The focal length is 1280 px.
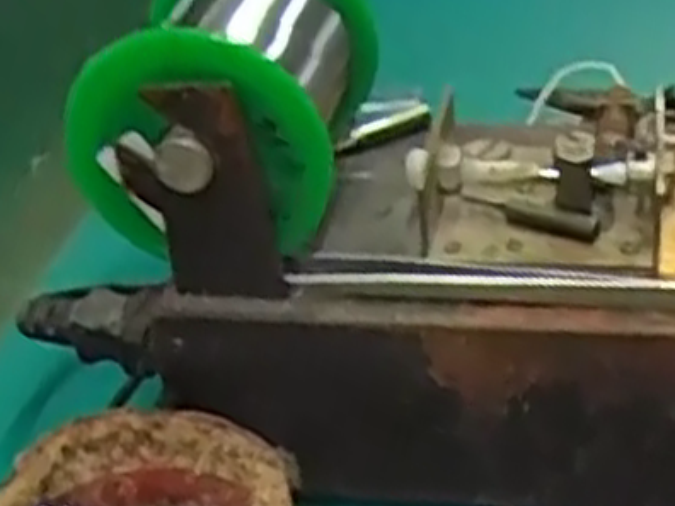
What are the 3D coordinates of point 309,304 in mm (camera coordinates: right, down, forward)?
(-7, 14, 339)

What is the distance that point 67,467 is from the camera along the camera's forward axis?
35.1cm

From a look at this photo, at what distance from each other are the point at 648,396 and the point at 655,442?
0.014 metres

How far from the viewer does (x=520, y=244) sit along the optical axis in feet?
1.146

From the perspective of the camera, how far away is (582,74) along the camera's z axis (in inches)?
21.20

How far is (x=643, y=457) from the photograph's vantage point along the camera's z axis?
1.099ft

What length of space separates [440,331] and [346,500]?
0.070m

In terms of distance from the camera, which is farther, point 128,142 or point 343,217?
point 343,217

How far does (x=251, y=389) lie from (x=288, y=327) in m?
0.026

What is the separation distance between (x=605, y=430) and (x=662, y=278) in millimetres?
43

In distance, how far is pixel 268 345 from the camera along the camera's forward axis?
344mm

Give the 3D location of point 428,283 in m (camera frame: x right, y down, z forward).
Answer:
(0.024, 0.008, 0.334)

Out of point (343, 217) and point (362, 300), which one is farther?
point (343, 217)

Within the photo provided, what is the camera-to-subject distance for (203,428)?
34.2cm

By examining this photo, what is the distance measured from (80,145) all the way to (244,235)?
48mm

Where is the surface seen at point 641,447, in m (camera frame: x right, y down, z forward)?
(0.080, 0.051, 0.334)

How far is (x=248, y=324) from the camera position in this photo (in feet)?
1.121

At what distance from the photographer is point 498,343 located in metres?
0.326

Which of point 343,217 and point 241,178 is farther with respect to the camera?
point 343,217

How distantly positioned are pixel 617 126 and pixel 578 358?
0.255ft

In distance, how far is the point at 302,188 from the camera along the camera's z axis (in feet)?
1.087
